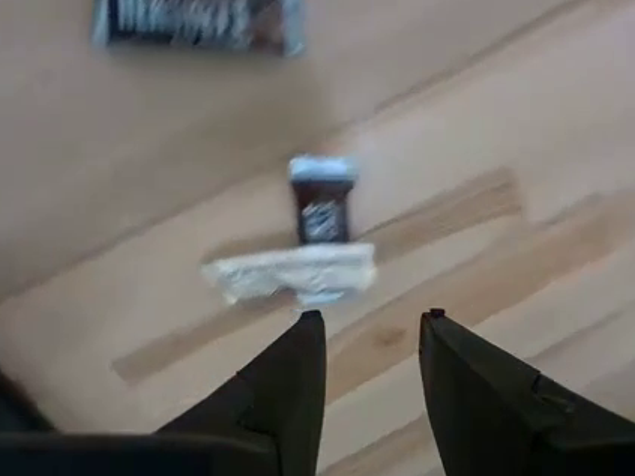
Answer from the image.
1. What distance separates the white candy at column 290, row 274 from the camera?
It's about 242 millimetres away.
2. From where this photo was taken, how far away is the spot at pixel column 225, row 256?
250 millimetres, roughly.
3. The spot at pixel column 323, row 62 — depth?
Depth: 231 millimetres.
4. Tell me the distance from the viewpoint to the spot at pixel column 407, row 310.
The camera is 284 millimetres from the spot at pixel column 407, row 310.
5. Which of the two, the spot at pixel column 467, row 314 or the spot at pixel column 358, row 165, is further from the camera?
The spot at pixel column 467, row 314 is more distant.
